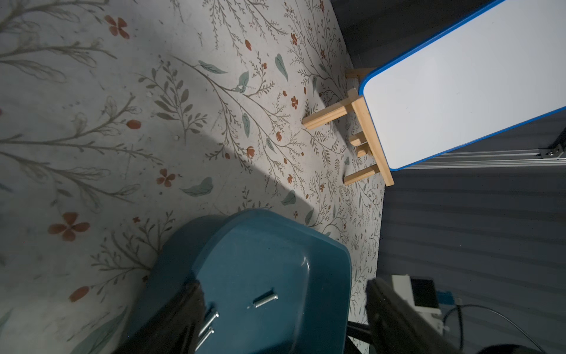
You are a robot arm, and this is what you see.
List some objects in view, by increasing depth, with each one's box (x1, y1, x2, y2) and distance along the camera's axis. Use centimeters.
1. small whiteboard: [359, 0, 566, 171]; 23.0 cm
2. blue plastic bin: [127, 209, 351, 354]; 24.1 cm

